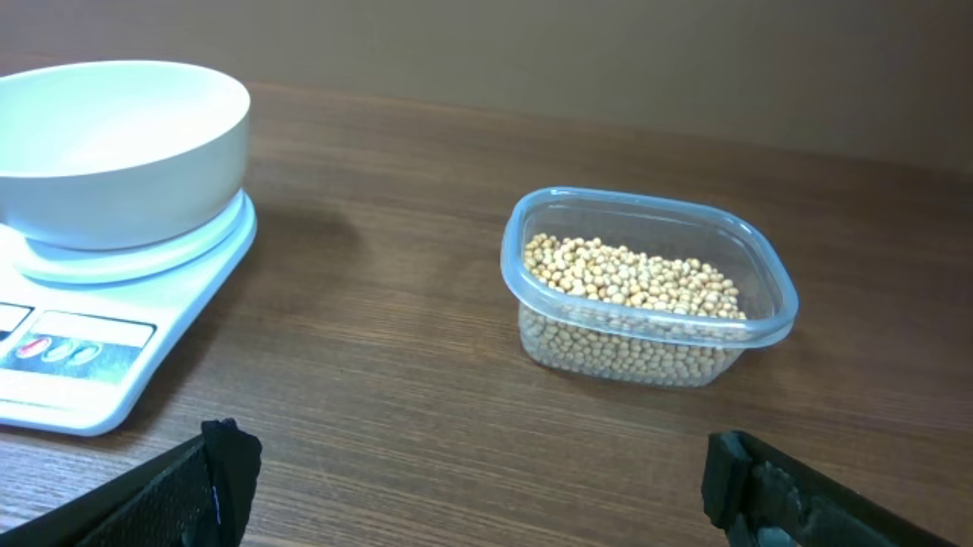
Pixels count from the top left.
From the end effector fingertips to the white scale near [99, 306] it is 29 cm.
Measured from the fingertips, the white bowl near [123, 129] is 40 cm away.
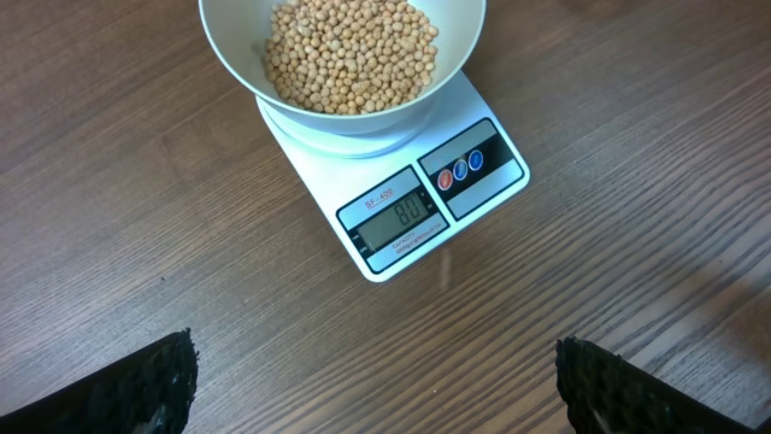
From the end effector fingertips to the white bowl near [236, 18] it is 24 cm.
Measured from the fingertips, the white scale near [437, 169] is 22 cm away.
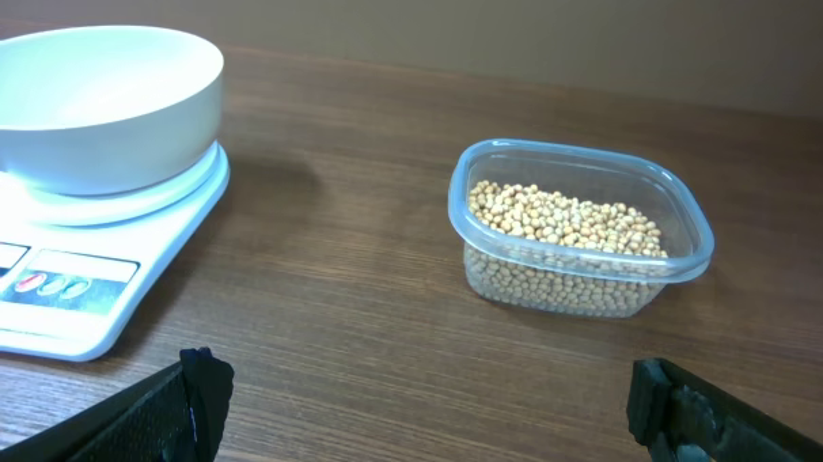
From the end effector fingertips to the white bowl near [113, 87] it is 40 cm.
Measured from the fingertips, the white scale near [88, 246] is 29 cm away.
